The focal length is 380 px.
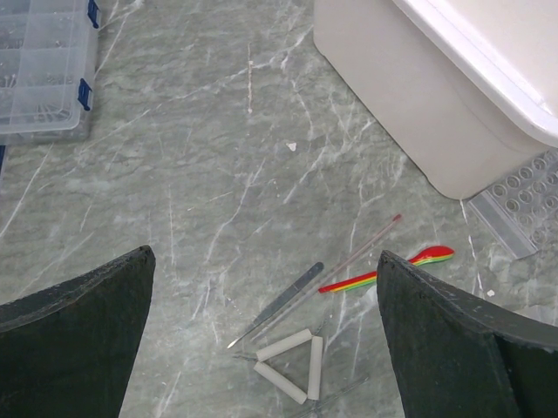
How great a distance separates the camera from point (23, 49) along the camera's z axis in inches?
16.64

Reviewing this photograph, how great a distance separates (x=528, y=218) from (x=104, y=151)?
476mm

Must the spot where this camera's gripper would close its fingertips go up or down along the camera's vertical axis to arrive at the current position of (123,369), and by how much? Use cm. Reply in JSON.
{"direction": "down", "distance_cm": 3.3}

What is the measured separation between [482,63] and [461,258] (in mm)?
209

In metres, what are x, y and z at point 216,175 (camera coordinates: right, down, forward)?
(-0.069, -0.037, 0.418)

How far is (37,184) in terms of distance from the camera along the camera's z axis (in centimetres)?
41.4

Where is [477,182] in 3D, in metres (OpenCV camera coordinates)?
(0.190, -0.026, 0.359)

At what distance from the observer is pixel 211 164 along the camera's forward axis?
16.63 inches

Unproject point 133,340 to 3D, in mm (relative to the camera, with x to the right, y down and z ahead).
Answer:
(-50, 45, 128)

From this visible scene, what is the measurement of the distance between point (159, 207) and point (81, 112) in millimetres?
134

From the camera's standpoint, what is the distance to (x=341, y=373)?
352 millimetres

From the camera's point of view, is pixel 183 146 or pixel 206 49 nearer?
pixel 183 146

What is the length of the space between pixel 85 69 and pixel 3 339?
43.6 cm

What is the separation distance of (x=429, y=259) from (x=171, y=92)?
349mm

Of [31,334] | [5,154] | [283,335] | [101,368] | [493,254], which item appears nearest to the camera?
[31,334]

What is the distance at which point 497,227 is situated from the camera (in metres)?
0.399

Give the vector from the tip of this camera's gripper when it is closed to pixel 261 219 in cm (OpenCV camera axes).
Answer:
(-1.4, -0.7, 25.2)

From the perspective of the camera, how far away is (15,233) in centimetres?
39.5

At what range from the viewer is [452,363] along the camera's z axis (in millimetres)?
83

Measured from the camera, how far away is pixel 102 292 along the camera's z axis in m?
0.105

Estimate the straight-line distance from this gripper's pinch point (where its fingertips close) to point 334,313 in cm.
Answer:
24.4

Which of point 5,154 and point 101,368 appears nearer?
point 101,368

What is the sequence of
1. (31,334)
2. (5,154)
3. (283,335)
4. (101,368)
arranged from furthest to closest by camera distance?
(5,154), (283,335), (101,368), (31,334)

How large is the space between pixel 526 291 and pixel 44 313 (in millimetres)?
427

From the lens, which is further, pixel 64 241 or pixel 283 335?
pixel 64 241

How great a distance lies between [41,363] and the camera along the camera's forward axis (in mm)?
79

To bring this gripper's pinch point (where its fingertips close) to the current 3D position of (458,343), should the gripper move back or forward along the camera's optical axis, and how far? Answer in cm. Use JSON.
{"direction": "back", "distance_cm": 6.9}
